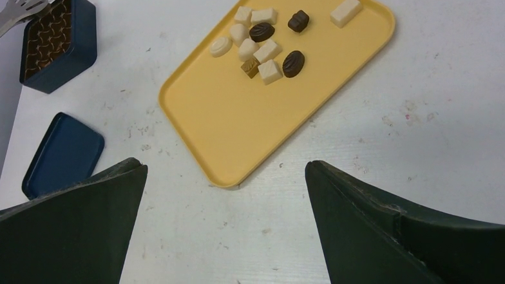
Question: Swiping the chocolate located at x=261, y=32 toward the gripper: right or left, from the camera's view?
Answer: Left

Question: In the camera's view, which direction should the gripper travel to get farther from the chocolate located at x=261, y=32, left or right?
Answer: Left

